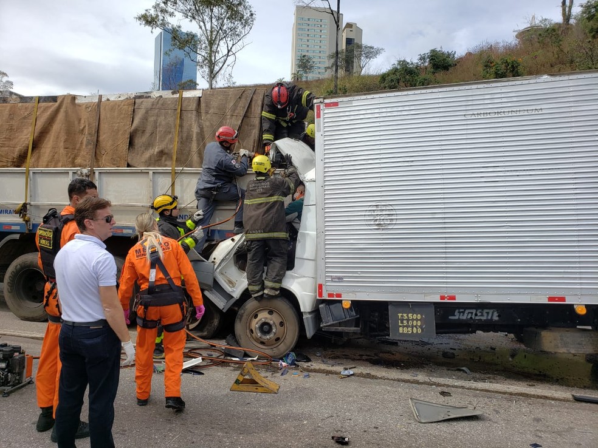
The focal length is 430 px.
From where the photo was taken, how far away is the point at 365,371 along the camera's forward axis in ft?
15.2

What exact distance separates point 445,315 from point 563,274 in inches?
45.4

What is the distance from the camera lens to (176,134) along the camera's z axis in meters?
6.01

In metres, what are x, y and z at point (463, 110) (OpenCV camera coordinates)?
(1.64, -1.14, 4.32)

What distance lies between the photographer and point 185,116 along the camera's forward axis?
6078mm

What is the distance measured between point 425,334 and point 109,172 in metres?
4.67

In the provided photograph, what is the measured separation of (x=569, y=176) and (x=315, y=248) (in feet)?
8.38

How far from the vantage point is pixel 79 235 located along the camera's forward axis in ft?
8.49

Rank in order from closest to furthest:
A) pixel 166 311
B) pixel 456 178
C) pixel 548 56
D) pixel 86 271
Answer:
pixel 86 271
pixel 166 311
pixel 456 178
pixel 548 56

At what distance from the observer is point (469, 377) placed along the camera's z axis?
4.68m

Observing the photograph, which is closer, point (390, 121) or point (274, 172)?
point (390, 121)

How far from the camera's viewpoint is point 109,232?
2.72m

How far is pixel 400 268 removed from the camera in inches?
173

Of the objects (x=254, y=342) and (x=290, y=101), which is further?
(x=290, y=101)

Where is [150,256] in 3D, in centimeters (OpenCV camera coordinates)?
(-123, 27, 359)

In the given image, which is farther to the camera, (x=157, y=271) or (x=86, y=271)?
(x=157, y=271)

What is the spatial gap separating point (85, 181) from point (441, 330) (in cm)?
378

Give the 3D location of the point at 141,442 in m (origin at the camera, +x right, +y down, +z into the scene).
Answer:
(-1.15, 1.59, 3.16)

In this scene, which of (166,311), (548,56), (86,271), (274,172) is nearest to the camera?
(86,271)

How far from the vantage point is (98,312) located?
2496mm

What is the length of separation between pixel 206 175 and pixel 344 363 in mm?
2829

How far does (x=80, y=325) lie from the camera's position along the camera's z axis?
8.11 feet

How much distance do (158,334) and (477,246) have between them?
12.1ft
